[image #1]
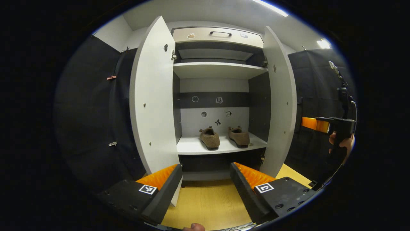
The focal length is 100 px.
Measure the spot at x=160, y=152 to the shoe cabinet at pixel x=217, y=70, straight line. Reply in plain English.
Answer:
Looks like 51.9 centimetres.
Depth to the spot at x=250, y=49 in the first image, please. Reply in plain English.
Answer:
43.2 centimetres.
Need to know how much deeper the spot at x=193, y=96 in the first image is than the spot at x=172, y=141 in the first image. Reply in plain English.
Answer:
About 29.4 centimetres.
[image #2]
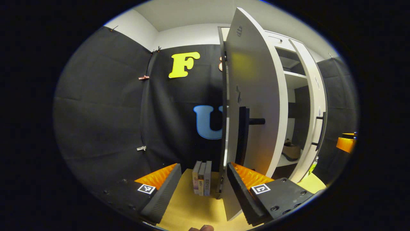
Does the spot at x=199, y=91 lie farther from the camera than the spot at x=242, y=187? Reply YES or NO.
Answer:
YES
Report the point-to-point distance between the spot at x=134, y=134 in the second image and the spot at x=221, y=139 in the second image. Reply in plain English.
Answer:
Best guess: 76.8 centimetres.
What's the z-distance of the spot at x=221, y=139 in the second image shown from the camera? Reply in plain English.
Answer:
The camera is 91.1 centimetres from the spot at x=221, y=139 in the second image shown.
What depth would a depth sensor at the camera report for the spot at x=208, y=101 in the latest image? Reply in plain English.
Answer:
The spot at x=208, y=101 in the latest image sits about 89.2 centimetres away.
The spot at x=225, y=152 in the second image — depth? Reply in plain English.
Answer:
I'd say 39.3 centimetres.
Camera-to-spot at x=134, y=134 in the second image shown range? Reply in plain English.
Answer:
I'd say 68.5 centimetres.
